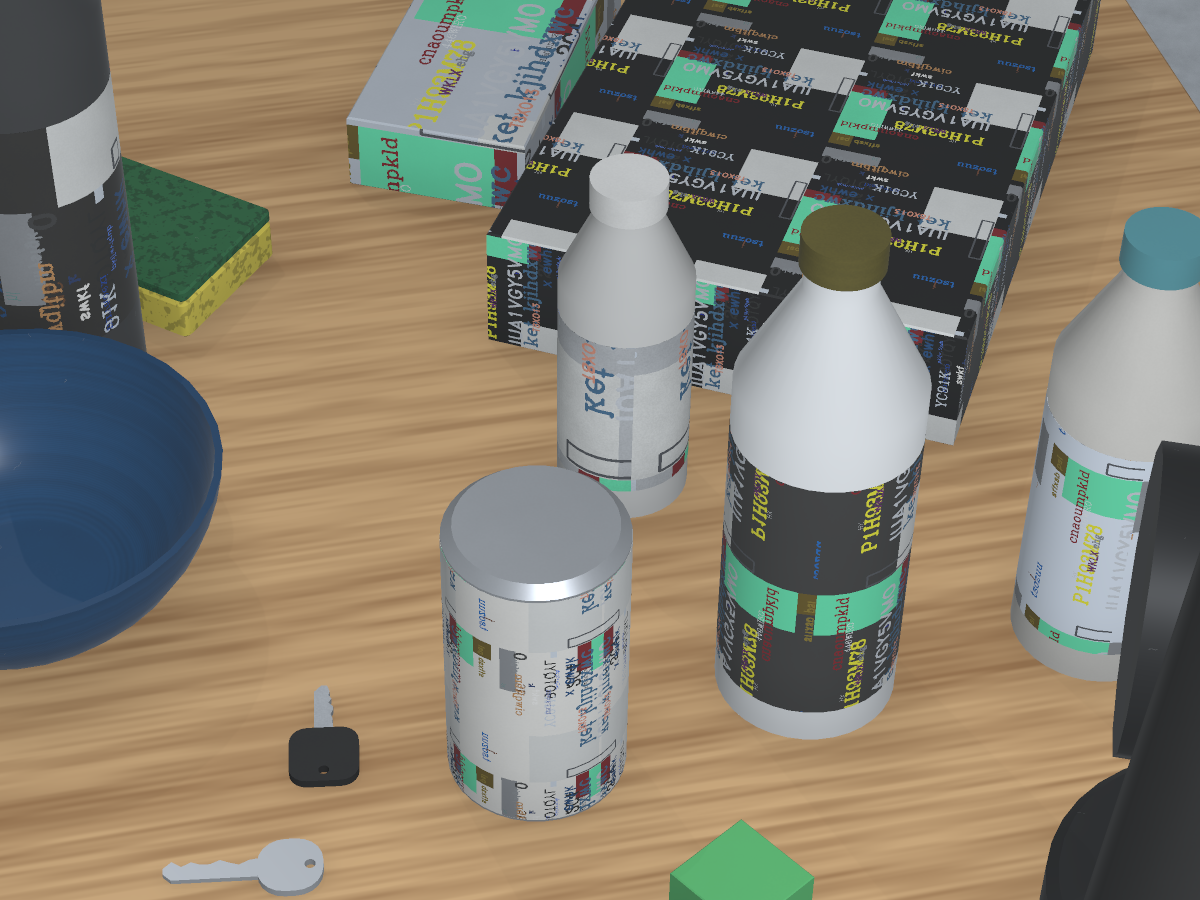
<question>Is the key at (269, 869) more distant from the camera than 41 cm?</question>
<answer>yes</answer>
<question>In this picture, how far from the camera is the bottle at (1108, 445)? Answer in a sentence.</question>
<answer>The depth is 96.4 cm.</answer>
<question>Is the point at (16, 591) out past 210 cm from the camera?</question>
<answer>no</answer>
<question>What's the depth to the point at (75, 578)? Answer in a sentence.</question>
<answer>It's about 107.0 cm away.</answer>
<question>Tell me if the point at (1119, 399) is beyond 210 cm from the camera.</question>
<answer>no</answer>
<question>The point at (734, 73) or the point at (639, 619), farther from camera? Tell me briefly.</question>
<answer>Farther: the point at (734, 73)</answer>
